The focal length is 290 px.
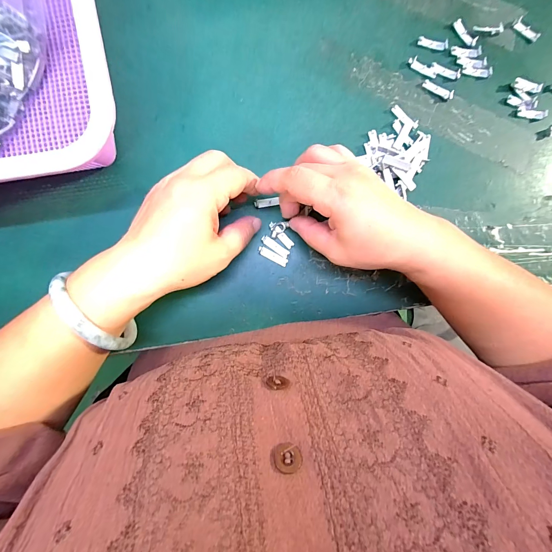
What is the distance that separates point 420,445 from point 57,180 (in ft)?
1.084

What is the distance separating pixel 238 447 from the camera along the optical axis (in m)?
0.137

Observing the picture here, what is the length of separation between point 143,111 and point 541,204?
39.0cm

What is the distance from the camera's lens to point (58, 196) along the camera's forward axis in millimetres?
257

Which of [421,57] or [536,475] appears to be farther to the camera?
[421,57]

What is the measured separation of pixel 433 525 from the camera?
118mm

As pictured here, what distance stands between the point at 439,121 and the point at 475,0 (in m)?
0.128

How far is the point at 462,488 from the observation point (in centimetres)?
12.5

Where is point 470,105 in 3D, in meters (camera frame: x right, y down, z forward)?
(0.189, -0.165, 0.283)

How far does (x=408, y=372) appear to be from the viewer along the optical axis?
168mm

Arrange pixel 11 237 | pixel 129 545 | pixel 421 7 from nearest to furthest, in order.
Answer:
pixel 129 545 → pixel 11 237 → pixel 421 7

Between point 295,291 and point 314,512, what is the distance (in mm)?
169

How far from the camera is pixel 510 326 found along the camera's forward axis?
21.8 cm

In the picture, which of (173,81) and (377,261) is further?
(173,81)

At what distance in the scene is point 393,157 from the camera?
270mm

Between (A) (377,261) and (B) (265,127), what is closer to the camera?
(A) (377,261)

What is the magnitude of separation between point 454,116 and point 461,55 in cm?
5.7

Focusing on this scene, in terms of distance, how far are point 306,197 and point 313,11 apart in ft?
0.688

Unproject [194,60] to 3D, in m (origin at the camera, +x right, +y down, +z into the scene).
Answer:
(-0.074, -0.197, 0.266)

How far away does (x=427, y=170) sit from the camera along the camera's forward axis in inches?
10.89

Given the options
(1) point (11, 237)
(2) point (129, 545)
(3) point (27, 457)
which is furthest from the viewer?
(1) point (11, 237)

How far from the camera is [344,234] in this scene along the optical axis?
0.204 m

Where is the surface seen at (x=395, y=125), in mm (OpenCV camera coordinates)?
(112, -141, 275)
